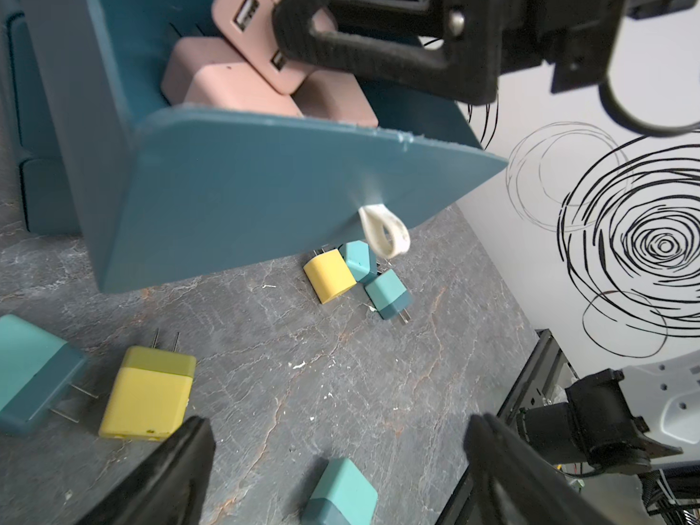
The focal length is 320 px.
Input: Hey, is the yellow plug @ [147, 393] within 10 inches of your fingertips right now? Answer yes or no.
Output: yes
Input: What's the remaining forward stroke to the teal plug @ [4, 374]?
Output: 2.0 inches
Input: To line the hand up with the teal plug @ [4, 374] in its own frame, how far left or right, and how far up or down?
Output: left by 6.4 inches, then down by 1.3 inches
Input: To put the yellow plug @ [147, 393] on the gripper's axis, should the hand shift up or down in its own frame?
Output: down
